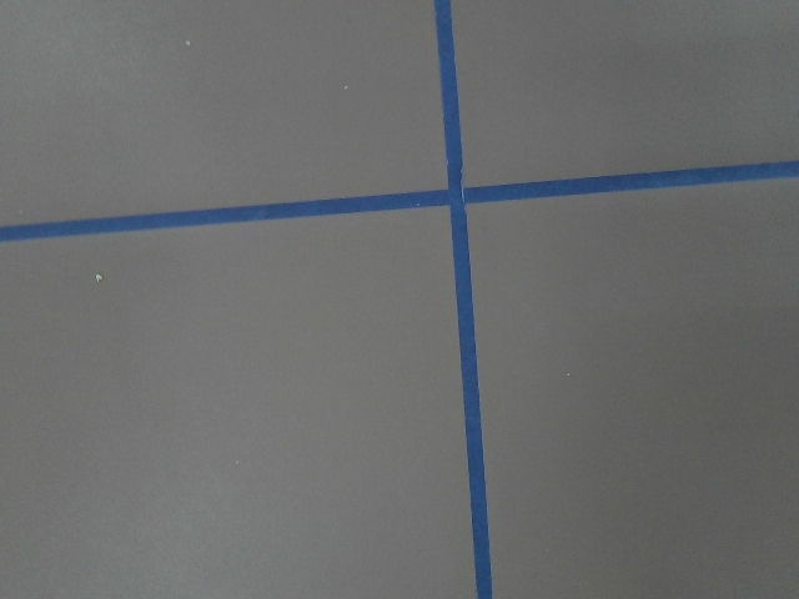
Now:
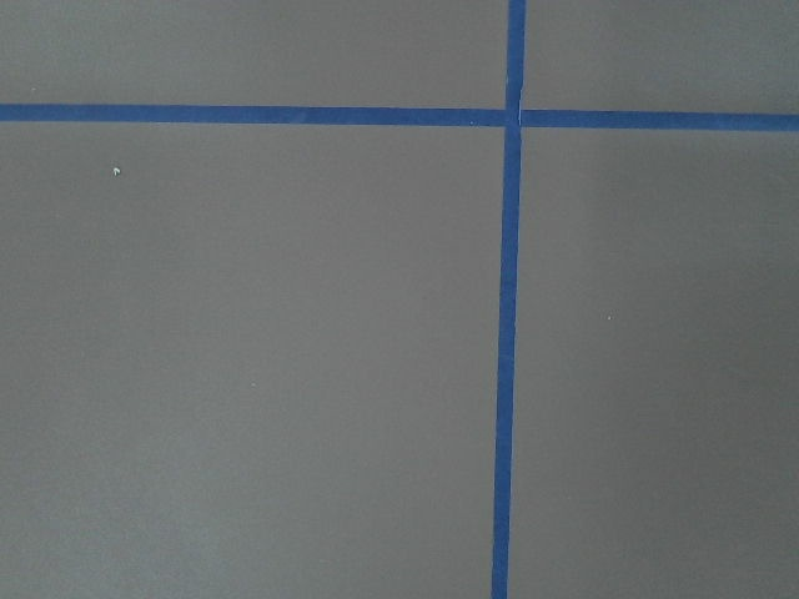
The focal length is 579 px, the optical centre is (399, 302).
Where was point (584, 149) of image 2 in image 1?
[528, 218]
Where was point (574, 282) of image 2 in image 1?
[531, 344]
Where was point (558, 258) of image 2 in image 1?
[513, 323]
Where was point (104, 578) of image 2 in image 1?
out of view
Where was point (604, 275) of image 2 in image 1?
[559, 335]
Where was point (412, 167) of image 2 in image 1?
[367, 250]
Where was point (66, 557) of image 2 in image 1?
out of view
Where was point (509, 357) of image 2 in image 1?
[476, 420]
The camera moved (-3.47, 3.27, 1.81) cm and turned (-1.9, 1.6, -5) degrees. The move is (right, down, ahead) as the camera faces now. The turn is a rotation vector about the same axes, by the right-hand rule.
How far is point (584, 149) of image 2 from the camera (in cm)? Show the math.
In image 1: (528, 218)
Lens distortion: small
With the camera's turn undone = (528, 218) rotated by (1.9, -1.6, 5) degrees = (519, 210)
Shift in x = 519 − 584 = -65 px
Pixels from centre = 519 − 399 = 120 px
Depth = (focal length × move right − pixels from centre × move ahead) ÷ shift = (579 × (-3.47) − 120 × 1.81) ÷ (-65) = (-2009.13 − 217.2) ÷ (-65) = -2226.33 ÷ (-65) = 34.3 cm
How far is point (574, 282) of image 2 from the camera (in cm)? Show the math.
In image 1: (531, 344)
Lens distortion: small
With the camera's turn undone = (531, 344) rotated by (1.9, -1.6, 5) degrees = (511, 335)
Shift in x = 511 − 574 = -63 px
Pixels from centre = 511 − 399 = 112 px
Depth = (focal length × move right − pixels from centre × move ahead) ÷ shift = (579 × (-3.47) − 112 × 1.81) ÷ (-63) = (-2009.13 − 202.72) ÷ (-63) = -2211.85 ÷ (-63) = 35.1 cm
